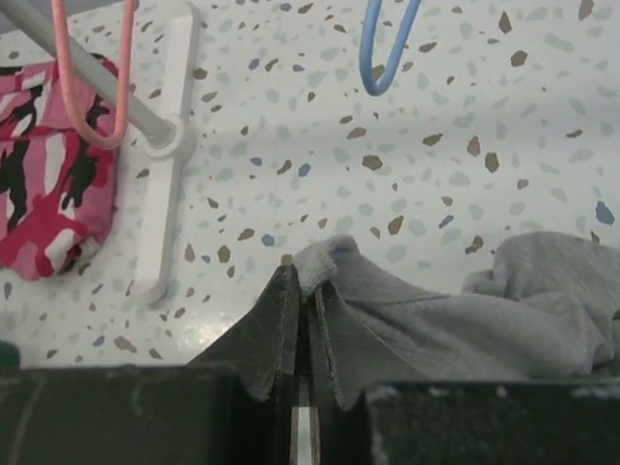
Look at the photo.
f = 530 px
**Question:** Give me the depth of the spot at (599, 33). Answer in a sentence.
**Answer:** The picture puts the spot at (599, 33) at a depth of 49.4 cm.

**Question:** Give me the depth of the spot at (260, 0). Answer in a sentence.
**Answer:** The picture puts the spot at (260, 0) at a depth of 64.1 cm.

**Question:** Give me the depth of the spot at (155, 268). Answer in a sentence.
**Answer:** The picture puts the spot at (155, 268) at a depth of 54.5 cm.

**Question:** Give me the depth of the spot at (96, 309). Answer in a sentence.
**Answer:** The picture puts the spot at (96, 309) at a depth of 57.8 cm.

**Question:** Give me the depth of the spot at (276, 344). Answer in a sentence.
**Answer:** The picture puts the spot at (276, 344) at a depth of 9.0 cm.

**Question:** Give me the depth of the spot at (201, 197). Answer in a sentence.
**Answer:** The picture puts the spot at (201, 197) at a depth of 57.9 cm.

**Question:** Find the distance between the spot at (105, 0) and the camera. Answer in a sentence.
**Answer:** In camera coordinates, the spot at (105, 0) has a depth of 74.7 cm.

